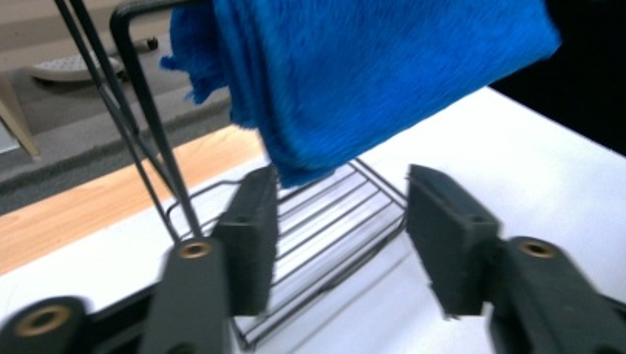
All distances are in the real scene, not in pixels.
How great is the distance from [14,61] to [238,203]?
1374mm

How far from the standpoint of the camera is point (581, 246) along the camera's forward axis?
0.363 meters

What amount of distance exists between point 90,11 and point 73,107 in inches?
20.73

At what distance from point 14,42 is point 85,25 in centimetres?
126.8

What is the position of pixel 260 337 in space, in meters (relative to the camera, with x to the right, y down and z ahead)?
(-0.044, 0.133, 0.277)

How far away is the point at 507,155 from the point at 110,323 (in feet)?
1.648

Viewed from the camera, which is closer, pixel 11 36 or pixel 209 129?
pixel 11 36

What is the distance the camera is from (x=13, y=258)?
12.85 inches

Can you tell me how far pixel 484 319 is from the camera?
30.2cm

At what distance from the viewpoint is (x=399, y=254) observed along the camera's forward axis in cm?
34.2

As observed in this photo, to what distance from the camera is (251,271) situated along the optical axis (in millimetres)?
76

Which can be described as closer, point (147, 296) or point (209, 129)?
point (147, 296)

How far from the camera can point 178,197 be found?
0.410 ft

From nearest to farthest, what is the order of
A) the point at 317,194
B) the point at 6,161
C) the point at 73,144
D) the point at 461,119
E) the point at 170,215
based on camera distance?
the point at 170,215
the point at 317,194
the point at 461,119
the point at 6,161
the point at 73,144

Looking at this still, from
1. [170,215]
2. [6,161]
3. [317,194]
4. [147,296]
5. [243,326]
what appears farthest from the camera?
[6,161]

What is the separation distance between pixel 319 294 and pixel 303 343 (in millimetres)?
44

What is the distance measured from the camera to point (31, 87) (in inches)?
59.09

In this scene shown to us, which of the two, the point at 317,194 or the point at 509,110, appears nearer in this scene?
the point at 317,194

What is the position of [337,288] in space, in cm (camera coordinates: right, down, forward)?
(2.3, 10.3, 31.2)

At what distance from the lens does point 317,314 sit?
0.965ft

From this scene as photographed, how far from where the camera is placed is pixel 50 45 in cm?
106.5

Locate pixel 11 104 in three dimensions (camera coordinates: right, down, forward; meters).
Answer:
(-1.122, -0.270, 1.218)

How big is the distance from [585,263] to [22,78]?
6.920ft
